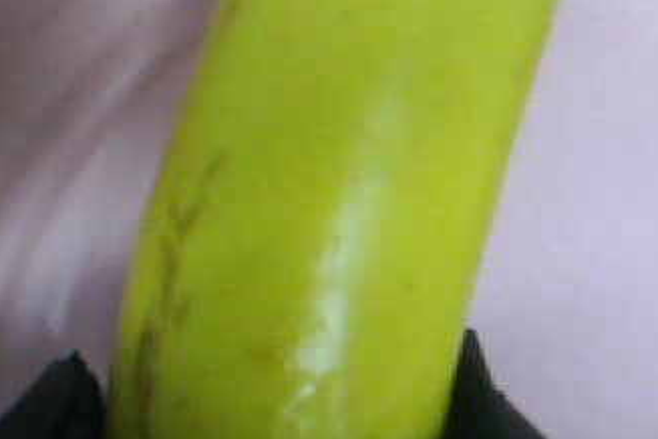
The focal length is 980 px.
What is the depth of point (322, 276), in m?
0.10
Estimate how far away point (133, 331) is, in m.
0.11
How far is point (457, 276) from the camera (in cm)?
11.0
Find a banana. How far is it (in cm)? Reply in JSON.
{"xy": [316, 226], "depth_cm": 10.2}
